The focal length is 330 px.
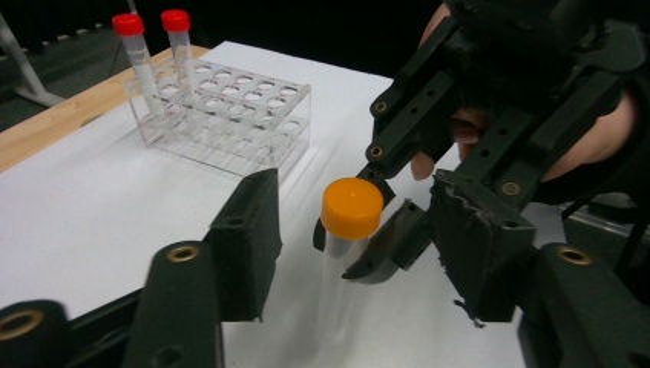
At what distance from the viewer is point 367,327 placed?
0.23 m

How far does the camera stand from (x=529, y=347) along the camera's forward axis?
0.07m

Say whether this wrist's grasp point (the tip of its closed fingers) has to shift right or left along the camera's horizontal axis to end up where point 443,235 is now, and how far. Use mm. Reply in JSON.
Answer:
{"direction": "right", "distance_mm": 25}

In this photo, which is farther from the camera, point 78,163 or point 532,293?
point 78,163

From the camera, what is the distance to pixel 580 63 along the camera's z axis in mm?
120

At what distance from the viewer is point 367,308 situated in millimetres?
237

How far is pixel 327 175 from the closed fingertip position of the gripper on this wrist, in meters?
0.22

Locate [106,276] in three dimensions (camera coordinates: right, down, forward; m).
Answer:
(-0.160, 0.067, 0.241)

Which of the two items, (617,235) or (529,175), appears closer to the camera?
(529,175)

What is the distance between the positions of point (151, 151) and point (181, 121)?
0.06 metres

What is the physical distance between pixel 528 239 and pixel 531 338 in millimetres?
20

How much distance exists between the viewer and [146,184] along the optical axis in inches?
12.19

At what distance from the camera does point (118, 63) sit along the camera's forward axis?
1.78 metres

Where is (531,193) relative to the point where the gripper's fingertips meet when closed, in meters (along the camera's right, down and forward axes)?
(0.064, -0.004, 0.005)

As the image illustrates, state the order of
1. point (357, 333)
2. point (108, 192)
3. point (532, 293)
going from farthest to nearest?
point (108, 192)
point (357, 333)
point (532, 293)

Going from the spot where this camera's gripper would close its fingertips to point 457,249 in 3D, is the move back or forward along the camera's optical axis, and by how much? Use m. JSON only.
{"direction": "back", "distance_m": 0.024}

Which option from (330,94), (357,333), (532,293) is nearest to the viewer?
(532,293)

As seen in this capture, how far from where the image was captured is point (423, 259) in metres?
0.27

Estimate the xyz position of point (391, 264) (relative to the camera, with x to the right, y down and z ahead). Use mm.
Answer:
(26, 31, 131)

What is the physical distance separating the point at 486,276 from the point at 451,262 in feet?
0.06

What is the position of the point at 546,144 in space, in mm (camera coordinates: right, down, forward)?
(77, -14, 115)

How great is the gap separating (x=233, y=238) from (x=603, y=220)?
60.72 inches

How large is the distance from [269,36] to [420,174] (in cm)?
106.4

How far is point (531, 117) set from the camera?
12.5 centimetres

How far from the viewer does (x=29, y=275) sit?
23.8cm

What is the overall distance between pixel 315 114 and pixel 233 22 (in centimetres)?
96.2

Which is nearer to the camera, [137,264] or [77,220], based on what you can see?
[137,264]
